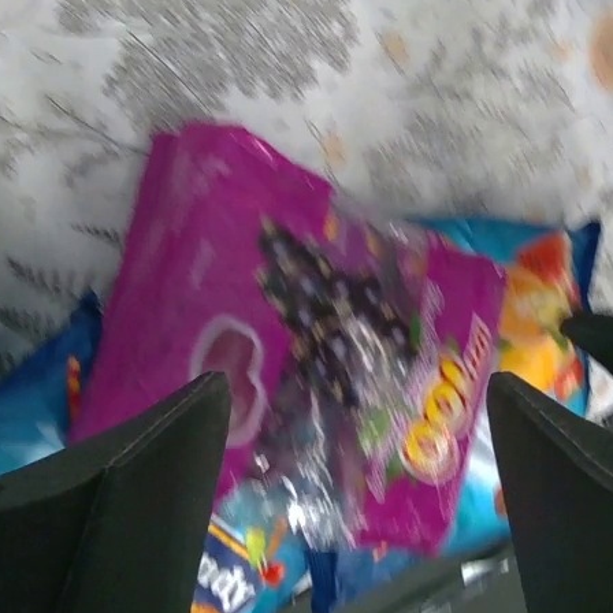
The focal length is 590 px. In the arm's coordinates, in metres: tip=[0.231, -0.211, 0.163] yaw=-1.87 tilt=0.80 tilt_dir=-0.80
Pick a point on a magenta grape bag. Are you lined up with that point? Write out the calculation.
Magenta grape bag: pixel (296, 294)
Where the gripper would land, going straight down: (284, 325)
Offset right in the image ≈ 0.006 m
Offset up in the image ≈ 0.009 m
Image right, in the arm's axes = (cos(yaw), sin(yaw)) = (cos(-1.87), sin(-1.87)) = (-0.295, -0.956)
Image up, in the arm's axes = (-sin(yaw), cos(yaw)) = (0.956, -0.295)
Move = offset right × image right + offset up × image up = 0.006 × (-0.295, -0.956) + 0.009 × (0.956, -0.295) = (0.007, -0.008) m
Goal = tip + move = (0.231, -0.211) + (0.007, -0.008) = (0.238, -0.219) m
Length of the move = √(0.007² + (-0.008)²) = 0.011 m
Lined up (within 0.02 m)? 0.011 < 0.02, so yes
